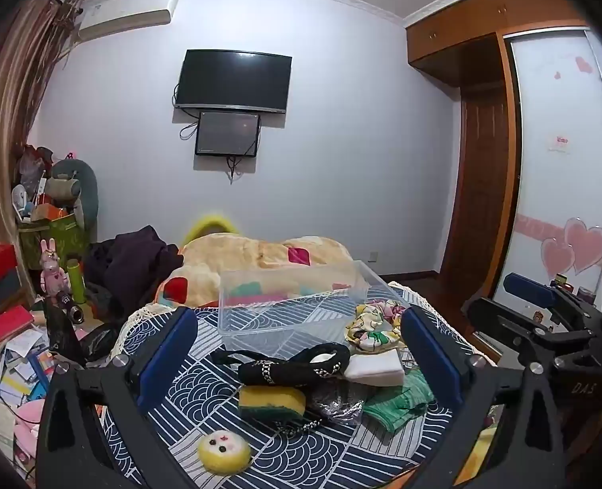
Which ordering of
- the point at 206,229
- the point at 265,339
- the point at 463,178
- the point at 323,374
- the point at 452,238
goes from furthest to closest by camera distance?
the point at 452,238 → the point at 463,178 → the point at 206,229 → the point at 265,339 → the point at 323,374

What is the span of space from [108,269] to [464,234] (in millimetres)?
2535

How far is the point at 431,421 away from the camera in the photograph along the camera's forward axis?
0.645 feet

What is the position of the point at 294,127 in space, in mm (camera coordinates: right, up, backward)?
(-47, 800, -1539)

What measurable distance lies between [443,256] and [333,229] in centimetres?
128.7

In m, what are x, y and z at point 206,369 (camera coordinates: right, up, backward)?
(-0.125, -0.167, -0.279)

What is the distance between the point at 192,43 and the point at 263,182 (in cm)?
118.4

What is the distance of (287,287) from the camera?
438 mm

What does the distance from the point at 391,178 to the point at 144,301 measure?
6.191 feet

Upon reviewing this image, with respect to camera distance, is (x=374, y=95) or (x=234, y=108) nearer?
(x=234, y=108)

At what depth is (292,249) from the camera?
930 mm

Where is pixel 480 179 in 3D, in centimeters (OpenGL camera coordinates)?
(162.1, 57.4, -172.0)

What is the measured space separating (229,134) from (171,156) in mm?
418

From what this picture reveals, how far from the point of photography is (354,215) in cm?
186.8

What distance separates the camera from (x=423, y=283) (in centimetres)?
219.7

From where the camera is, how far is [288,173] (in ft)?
5.34

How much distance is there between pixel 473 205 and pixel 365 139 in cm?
118.2

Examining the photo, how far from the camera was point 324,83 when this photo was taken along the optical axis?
1491mm

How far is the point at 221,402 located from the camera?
0.769ft

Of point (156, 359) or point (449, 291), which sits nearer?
point (156, 359)

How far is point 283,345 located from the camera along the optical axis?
28.4 cm

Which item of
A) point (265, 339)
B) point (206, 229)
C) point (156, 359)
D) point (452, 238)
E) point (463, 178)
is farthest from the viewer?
point (452, 238)

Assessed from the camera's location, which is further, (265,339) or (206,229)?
(206,229)
